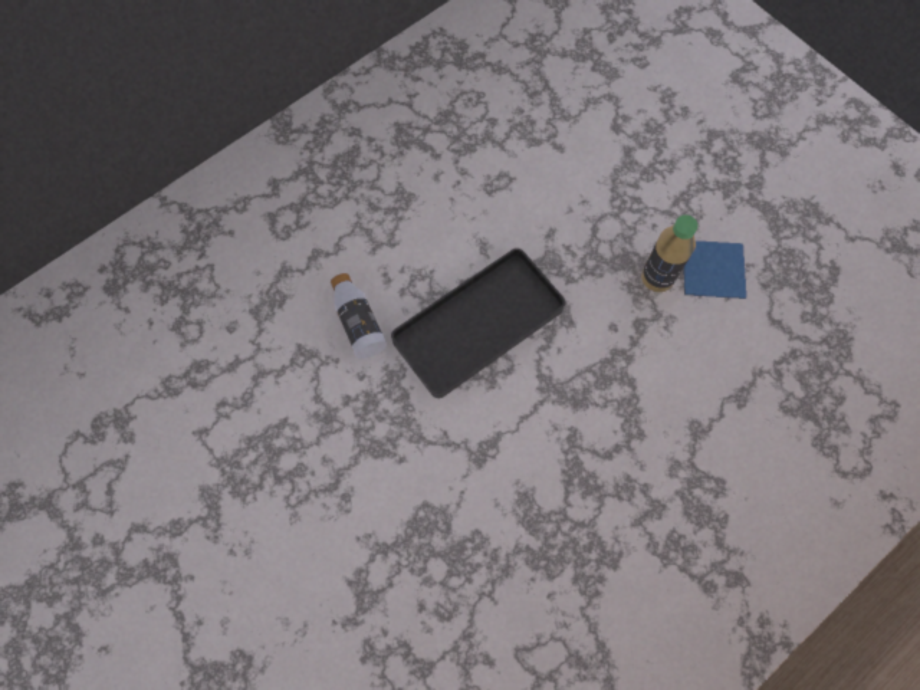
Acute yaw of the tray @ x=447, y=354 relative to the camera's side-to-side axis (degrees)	37°
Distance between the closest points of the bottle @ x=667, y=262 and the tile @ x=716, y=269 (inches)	0.5 inches
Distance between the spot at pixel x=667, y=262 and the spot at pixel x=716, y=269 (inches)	5.4 inches
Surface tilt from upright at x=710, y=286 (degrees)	89°
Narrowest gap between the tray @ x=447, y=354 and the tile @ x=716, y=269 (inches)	7.2 inches
